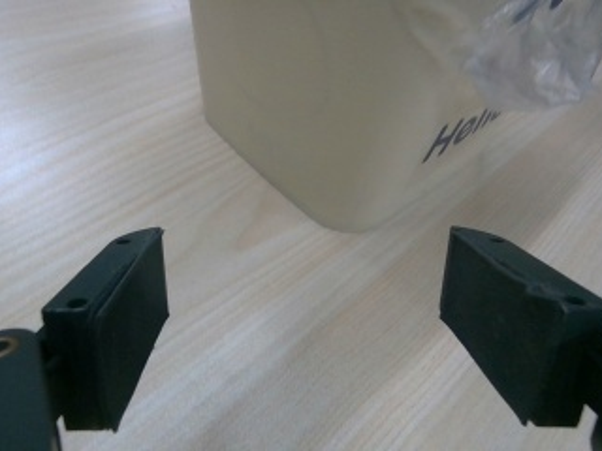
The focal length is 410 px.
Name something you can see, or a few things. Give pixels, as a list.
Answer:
- plastic film [537,46]

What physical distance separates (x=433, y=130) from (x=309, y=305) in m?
0.090

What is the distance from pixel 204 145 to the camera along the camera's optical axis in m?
0.239

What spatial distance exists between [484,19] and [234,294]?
0.446ft

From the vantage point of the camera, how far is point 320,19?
0.458 feet

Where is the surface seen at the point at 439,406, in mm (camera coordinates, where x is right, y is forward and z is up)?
(53, 160, -70)

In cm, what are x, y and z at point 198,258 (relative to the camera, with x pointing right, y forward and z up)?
(-4.8, 18.8, -1.5)

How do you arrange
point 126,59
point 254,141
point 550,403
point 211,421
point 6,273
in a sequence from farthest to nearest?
point 126,59
point 254,141
point 6,273
point 211,421
point 550,403

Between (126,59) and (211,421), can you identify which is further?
(126,59)

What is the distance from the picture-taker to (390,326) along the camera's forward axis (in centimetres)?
17.9

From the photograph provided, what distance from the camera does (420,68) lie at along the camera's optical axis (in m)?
0.136

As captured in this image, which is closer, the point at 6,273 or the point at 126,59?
the point at 6,273

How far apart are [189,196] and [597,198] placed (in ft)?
0.777

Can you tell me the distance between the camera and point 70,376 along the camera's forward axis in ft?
0.213

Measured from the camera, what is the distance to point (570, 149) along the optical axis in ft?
0.921

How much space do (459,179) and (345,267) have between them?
0.100 meters

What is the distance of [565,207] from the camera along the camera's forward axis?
0.242 m

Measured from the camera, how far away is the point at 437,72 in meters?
0.139
